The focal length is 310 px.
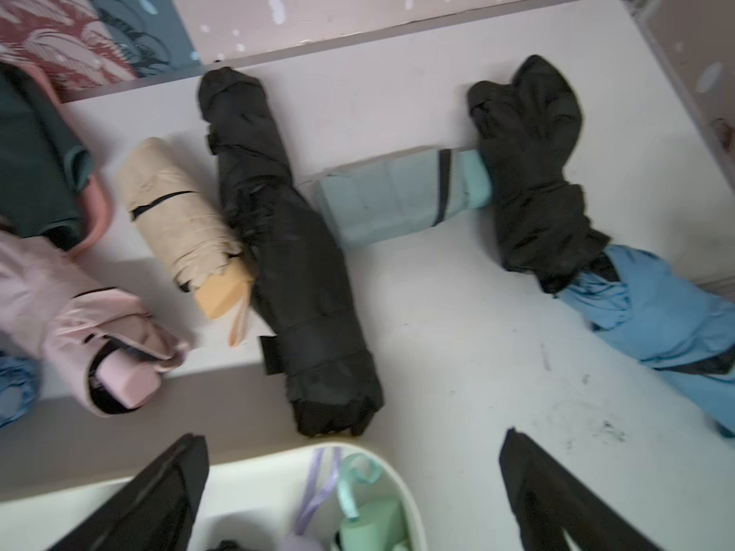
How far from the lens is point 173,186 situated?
0.869 ft

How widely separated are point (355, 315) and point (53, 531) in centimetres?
28.8

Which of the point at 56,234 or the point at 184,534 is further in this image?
the point at 56,234

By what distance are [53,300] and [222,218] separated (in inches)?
5.49

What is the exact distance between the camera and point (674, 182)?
31.5 cm

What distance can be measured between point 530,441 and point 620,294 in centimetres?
20.8

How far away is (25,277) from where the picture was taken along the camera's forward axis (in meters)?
0.228

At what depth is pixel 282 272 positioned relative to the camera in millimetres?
232

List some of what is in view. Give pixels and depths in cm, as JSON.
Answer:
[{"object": "crumpled black umbrella", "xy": [534, 180], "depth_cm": 25.1}, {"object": "long black folded umbrella", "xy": [291, 268], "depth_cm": 23.1}, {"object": "pale teal folded umbrella", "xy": [385, 205], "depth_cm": 27.2}, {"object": "light blue umbrella", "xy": [673, 325], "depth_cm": 23.0}]

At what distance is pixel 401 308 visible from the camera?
282 mm

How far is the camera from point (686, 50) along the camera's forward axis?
397mm

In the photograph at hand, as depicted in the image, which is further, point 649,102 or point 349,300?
point 649,102

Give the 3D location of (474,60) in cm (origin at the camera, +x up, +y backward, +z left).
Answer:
(23.0, -36.0, -12.2)

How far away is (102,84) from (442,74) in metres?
0.436

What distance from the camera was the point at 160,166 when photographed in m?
0.271

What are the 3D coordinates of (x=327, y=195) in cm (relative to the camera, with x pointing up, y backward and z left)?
(6.6, -27.1, 3.6)

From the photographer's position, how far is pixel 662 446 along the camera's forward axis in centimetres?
25.3

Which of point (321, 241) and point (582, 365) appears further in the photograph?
point (582, 365)
